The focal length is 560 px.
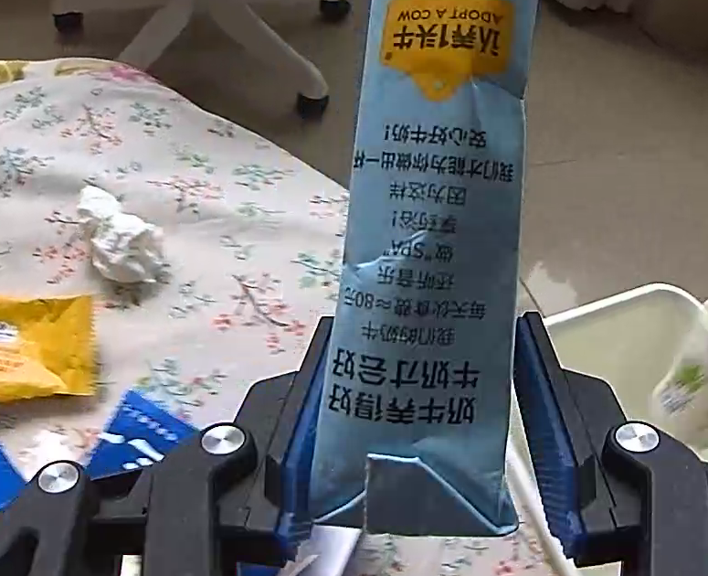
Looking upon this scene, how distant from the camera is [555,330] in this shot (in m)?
0.38

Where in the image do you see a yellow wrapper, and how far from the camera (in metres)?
(3,348), 0.290 metres

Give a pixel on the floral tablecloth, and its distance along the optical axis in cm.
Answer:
(221, 229), 37.6 cm

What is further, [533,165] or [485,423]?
[533,165]

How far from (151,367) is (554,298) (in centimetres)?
57.4

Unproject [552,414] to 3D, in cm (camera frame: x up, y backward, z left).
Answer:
(-2.1, -8.4, -3.0)

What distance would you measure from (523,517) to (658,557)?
0.880 feet

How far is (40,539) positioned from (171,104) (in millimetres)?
460

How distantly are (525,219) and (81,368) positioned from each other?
68.2cm

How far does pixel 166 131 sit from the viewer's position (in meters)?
0.44

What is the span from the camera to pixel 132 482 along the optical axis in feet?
0.26

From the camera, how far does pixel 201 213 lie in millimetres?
377

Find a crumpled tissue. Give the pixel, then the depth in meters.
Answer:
(122,238), 0.324 meters

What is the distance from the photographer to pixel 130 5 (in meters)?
0.82

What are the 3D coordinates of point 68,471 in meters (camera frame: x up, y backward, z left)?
(-0.028, -0.073, 0.043)

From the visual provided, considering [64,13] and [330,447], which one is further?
[64,13]

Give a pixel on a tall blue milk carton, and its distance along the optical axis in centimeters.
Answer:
(442,176), 8.3 centimeters

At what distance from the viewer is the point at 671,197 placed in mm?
908

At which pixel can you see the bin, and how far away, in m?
[607,320], 0.397 m

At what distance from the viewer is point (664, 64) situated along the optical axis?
123.1 cm

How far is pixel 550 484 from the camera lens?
3.12 inches
